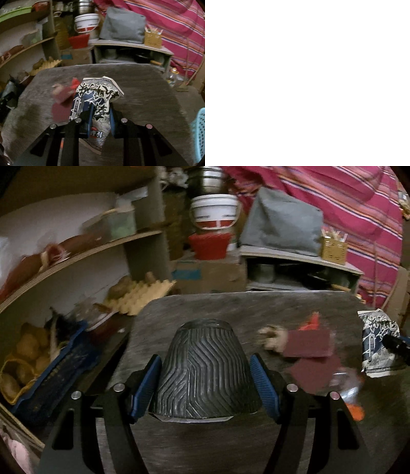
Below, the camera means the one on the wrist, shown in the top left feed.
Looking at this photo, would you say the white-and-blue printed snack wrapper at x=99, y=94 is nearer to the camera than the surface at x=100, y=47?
yes
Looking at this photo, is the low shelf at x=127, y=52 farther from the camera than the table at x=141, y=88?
yes
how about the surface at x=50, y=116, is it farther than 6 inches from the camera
yes
